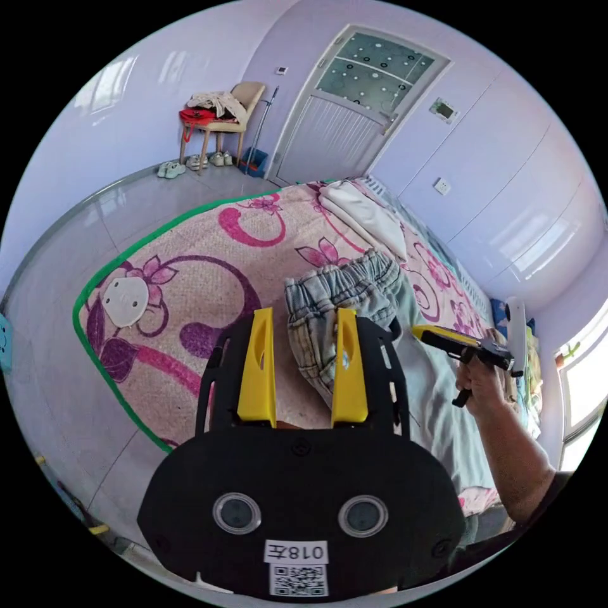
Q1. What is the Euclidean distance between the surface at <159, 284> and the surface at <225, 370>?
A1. approximately 17.1 cm

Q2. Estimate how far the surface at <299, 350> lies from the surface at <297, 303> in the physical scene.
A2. approximately 4.6 cm

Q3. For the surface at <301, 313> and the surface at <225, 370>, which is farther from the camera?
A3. the surface at <301, 313>

